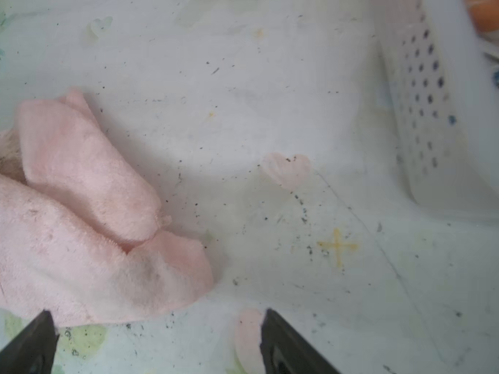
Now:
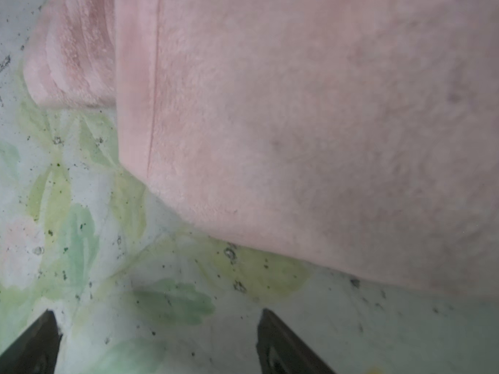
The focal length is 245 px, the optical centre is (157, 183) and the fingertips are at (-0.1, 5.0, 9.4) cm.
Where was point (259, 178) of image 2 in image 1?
[59, 290]
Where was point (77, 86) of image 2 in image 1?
out of view
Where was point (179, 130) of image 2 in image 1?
[13, 280]
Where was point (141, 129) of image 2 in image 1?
out of view
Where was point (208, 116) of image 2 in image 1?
[24, 269]
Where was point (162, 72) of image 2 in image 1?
out of view
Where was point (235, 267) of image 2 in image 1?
[71, 341]
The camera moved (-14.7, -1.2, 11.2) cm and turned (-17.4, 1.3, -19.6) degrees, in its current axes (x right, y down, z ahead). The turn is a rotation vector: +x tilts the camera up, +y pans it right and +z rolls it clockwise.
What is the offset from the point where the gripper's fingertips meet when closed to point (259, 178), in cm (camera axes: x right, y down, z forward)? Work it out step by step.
In image 1: (59, 290)
Lens distortion: small
Without the rotation = (59, 290) rotated by (17.4, -1.3, 19.6) degrees = (42, 175)
Parallax in x = 42 - 259 = -217 px
Pixels from centre = 42 - 157 = -115 px
Depth = (focal length × move right - pixels from centre × move ahead) / parallax = (245 × (-14.7) - (-115) × 11.2) / (-217) = (-3601.5 - (-1288)) / (-217) = -2313.5 / (-217) = 10.7 cm
Right of the camera = (x - centre x) × depth / focal length = (259 - 157) × 10.7 / 245 = 4.5 cm
Down from the camera = (y - centre y) × depth / focal length = (178 - 183) × 10.7 / 245 = -0.2 cm
From the fingertips = (right, down, depth) - fingertips = (4.5, -0.2, 10.7) - (-0.1, 5.0, 9.4) = (4.6, -5.2, 1.3) cm
If I closed now, would that point be between the fingertips? no
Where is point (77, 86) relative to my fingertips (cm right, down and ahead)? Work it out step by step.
In image 1: out of view, so can't triangulate
Depth ≈ 12.3 cm
Right of the camera ≈ -4.0 cm
Down from the camera ≈ -4.6 cm
From the fingertips = (right, down, depth) - fingertips = (-4.0, -4.6, 12.3) - (-0.1, 5.0, 9.4) = (-3.9, -9.6, 2.9) cm
If I closed now, would that point be between the fingertips? no
